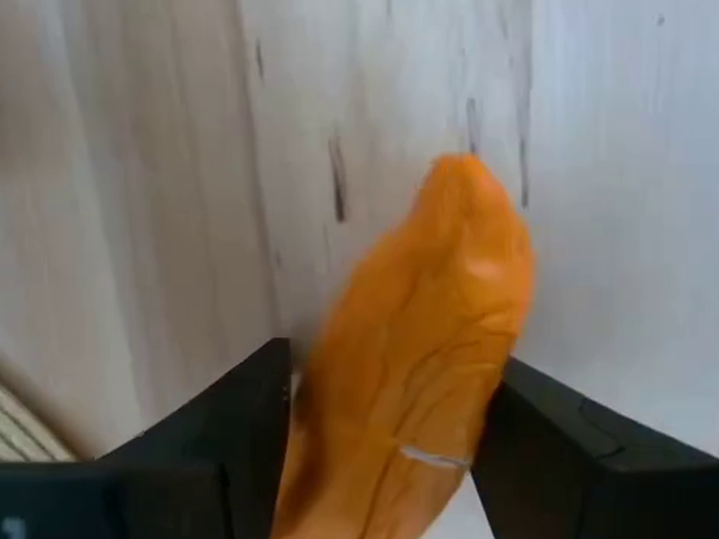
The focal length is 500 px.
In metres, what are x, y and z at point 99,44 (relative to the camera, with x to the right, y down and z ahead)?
(-0.048, -0.042, 0.089)

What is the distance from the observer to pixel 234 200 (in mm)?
98

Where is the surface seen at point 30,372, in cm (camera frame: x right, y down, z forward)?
(-7.5, 2.3, 10.8)

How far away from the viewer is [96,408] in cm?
11.1

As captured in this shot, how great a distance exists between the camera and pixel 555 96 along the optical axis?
9.4 centimetres

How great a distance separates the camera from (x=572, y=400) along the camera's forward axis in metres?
0.08

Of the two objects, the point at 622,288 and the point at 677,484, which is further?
the point at 622,288

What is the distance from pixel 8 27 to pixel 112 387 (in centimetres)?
7.6

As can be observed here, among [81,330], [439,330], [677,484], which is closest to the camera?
[677,484]

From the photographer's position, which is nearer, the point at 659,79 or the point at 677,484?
the point at 677,484

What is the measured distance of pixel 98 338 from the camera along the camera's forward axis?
0.346 ft

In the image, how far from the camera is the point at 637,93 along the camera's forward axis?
0.309 feet

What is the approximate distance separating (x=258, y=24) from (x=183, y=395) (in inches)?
3.11

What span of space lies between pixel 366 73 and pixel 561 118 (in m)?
0.04

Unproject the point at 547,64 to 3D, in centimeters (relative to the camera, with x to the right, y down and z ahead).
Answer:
(3.4, -3.7, 9.2)

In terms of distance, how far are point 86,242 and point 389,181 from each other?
0.06 m

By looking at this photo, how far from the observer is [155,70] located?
3.56 inches

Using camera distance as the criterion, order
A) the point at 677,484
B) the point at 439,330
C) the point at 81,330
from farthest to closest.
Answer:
the point at 81,330 → the point at 439,330 → the point at 677,484

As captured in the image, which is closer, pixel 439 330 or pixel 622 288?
pixel 439 330

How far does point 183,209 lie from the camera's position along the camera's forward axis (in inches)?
3.86

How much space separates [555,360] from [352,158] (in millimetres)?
61

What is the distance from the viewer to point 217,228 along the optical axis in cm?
9.9
